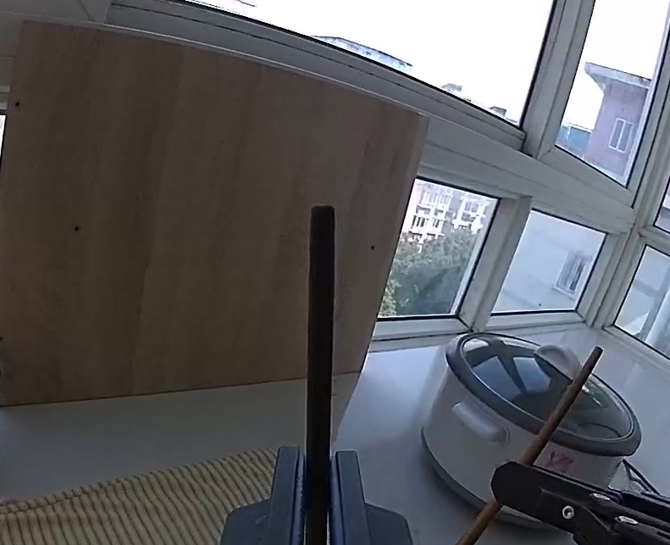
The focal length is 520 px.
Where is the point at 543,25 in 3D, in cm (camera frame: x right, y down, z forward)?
(45.3, -54.7, 98.7)

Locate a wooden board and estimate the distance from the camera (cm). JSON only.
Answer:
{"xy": [193, 222], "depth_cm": 57.1}

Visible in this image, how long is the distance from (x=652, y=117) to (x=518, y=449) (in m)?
1.392

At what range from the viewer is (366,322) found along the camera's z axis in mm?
803

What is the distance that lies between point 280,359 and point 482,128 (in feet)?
1.920

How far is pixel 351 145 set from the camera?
2.200 feet

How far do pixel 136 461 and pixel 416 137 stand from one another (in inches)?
22.13

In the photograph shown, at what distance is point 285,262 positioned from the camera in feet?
2.193

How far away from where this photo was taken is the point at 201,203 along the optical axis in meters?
0.570

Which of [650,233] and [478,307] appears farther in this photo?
[650,233]

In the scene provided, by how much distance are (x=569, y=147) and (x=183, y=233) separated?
0.999 m

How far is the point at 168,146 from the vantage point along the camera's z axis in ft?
1.714

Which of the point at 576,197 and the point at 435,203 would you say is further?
the point at 576,197

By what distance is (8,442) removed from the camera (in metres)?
0.439

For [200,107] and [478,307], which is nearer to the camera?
[200,107]

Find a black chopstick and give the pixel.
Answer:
(320, 341)

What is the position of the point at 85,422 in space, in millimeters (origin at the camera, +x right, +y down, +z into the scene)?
(-277, 161, 516)

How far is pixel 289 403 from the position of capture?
68.6 centimetres

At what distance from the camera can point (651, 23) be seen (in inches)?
48.67
